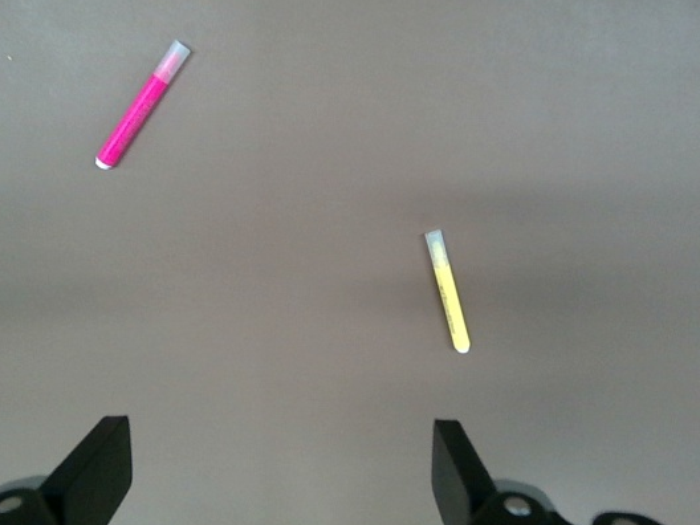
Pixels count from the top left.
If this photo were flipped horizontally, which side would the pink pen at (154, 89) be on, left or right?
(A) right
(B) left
A

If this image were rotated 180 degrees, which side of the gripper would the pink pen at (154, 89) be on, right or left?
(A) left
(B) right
B

